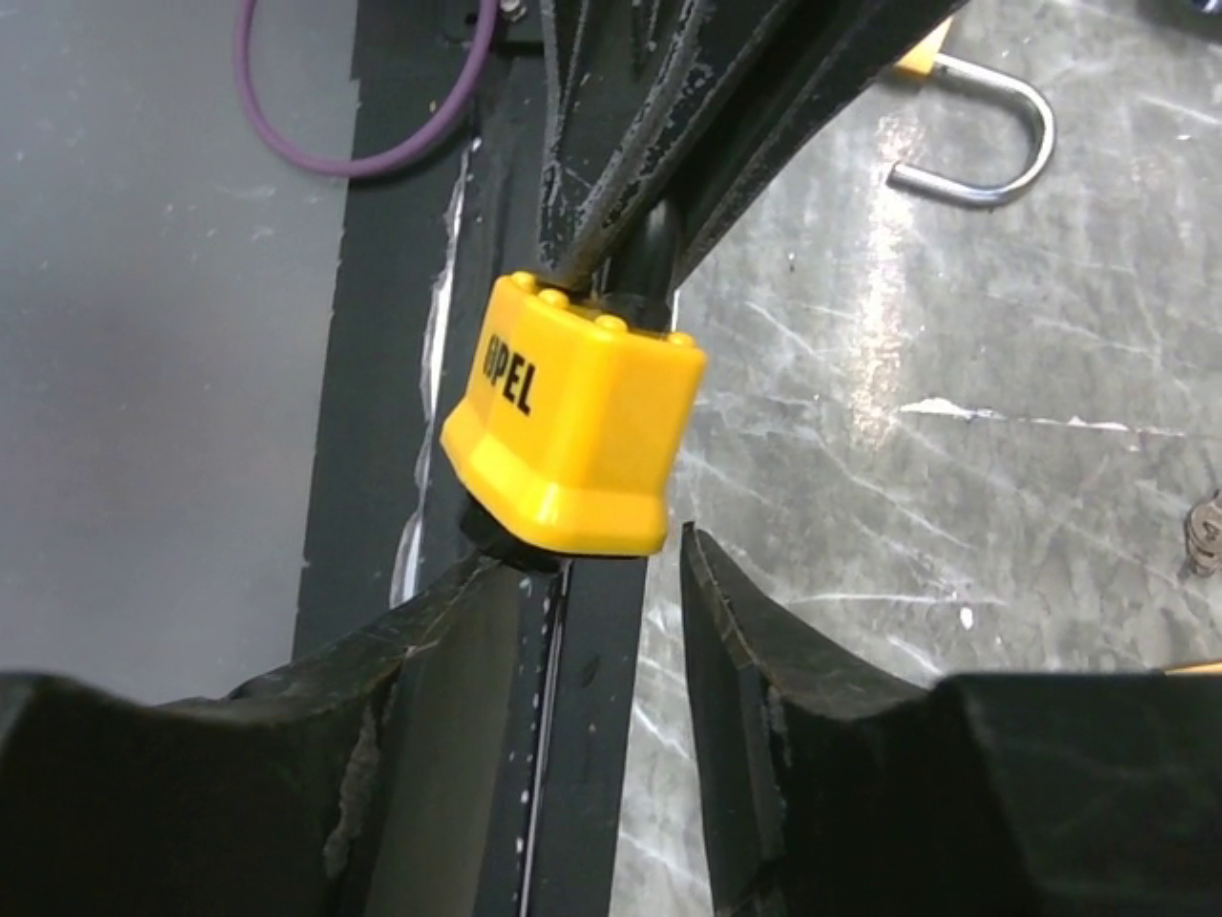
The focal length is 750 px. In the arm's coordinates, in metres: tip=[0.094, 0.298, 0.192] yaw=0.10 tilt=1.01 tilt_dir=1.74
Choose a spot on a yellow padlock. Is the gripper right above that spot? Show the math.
Yellow padlock: pixel (562, 434)
Where the gripper would land: (598, 547)
Offset right in the picture ≈ 0.002 m
Offset up in the picture ≈ 0.017 m
Picture right, in the arm's axes = (cos(yaw), sin(yaw)) = (cos(0.10), sin(0.10)) = (0.995, 0.100)
Picture up, in the arm's axes = (-sin(yaw), cos(yaw)) = (-0.100, 0.995)
Move = offset right · picture right + offset up · picture up = 0.002 · (0.995, 0.100) + 0.017 · (-0.100, 0.995) = (0.000, 0.017) m
New position = tip + move = (0.094, 0.298) + (0.000, 0.017) = (0.094, 0.315) m
Distance to move = √(0.000² + 0.017²) = 0.017 m
Lined up (within 0.02 m)? 0.017 < 0.02, so yes
